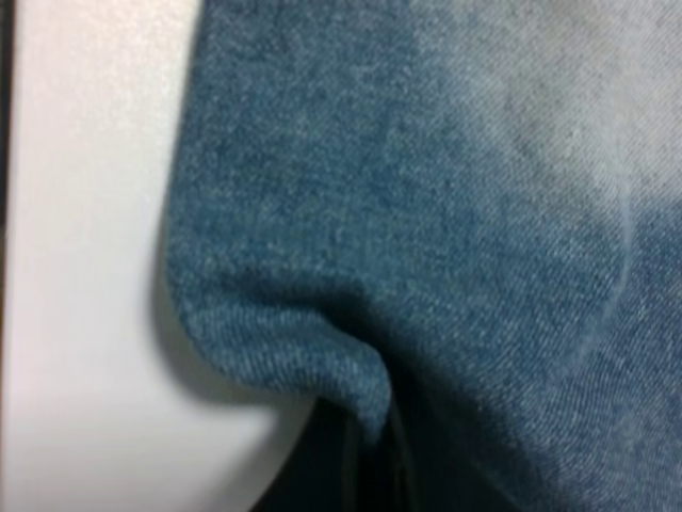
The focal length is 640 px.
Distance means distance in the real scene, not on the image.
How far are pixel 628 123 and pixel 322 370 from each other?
7.5 cm

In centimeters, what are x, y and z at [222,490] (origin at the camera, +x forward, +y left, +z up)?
(8.2, 1.5, -2.9)

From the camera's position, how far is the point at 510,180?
0.118 m

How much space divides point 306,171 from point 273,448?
49 mm

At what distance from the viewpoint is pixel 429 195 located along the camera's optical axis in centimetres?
11.4

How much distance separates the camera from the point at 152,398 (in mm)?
113

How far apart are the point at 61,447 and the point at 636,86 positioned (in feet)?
0.402

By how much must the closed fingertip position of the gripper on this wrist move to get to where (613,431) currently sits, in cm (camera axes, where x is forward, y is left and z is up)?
(0.3, -4.7, -0.2)

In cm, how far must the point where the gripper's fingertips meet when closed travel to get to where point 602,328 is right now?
4.9

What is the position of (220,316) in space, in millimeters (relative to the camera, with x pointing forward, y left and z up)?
(105, 19, -9)

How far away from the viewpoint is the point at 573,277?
0.120 m

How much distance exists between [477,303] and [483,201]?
1.9 centimetres

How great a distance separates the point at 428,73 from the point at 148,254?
5.8 centimetres

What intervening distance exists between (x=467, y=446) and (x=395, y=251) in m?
0.038

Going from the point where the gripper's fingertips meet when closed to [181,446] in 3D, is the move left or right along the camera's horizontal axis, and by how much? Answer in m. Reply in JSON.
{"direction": "left", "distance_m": 0.033}

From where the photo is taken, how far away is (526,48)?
11.7 centimetres

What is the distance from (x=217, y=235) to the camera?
0.344ft

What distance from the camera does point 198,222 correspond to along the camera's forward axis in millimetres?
105

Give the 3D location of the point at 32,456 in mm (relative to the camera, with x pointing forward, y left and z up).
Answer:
(110, 52, -33)

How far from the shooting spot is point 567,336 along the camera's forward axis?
4.69 inches

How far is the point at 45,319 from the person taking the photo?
107mm
